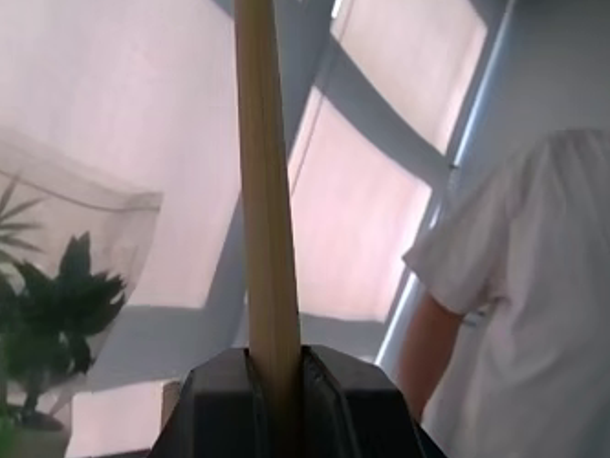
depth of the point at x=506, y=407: 976 millimeters
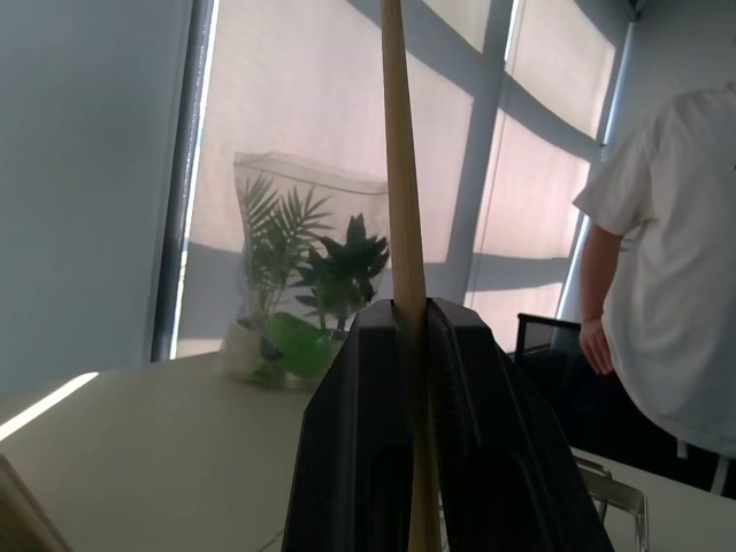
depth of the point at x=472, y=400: 64 millimeters
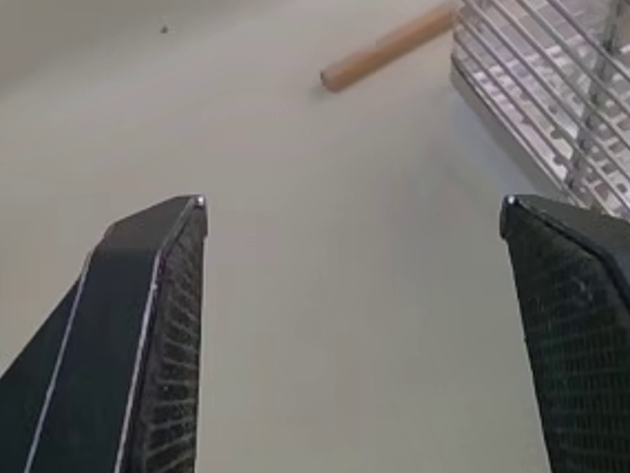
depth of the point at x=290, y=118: 321 millimeters
